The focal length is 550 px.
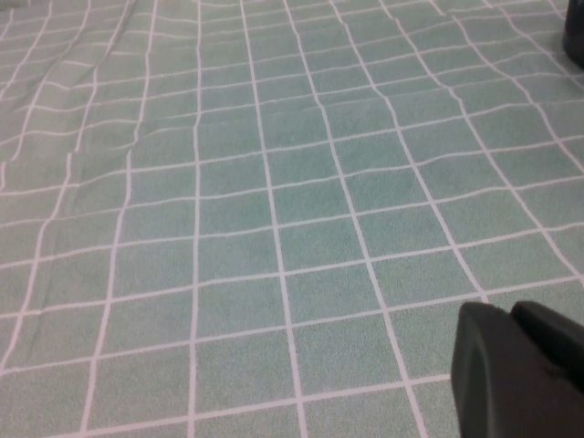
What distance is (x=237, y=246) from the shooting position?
314 mm

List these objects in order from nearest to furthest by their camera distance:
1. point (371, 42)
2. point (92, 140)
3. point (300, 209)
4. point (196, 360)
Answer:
1. point (196, 360)
2. point (300, 209)
3. point (92, 140)
4. point (371, 42)

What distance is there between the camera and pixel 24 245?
33.5 cm

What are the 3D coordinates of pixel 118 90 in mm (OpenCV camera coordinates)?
(-144, -115, 469)

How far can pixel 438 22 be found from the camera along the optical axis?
0.50 meters

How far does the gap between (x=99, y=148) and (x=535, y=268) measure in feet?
0.99

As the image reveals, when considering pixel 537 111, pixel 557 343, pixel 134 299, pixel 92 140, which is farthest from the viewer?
pixel 92 140

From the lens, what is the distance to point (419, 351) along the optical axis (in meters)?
0.25

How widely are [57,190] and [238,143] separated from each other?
4.95 inches

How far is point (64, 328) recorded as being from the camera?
0.28 m

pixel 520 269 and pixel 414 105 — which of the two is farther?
pixel 414 105

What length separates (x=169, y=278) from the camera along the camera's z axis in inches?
11.85

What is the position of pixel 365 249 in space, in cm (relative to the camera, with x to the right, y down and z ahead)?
(4.2, 1.3, 30.1)

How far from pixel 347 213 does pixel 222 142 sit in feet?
0.39

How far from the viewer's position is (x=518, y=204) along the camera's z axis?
312 millimetres

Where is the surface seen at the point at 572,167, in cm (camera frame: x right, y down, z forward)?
(16.8, -3.5, 32.9)

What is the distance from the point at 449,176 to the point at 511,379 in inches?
10.66

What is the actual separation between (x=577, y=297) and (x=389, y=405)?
10.6cm

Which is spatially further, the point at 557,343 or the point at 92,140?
the point at 92,140

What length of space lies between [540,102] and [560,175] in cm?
8.0

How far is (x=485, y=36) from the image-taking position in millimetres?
466

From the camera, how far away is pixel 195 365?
259 millimetres

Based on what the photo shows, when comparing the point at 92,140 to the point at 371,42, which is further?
the point at 371,42
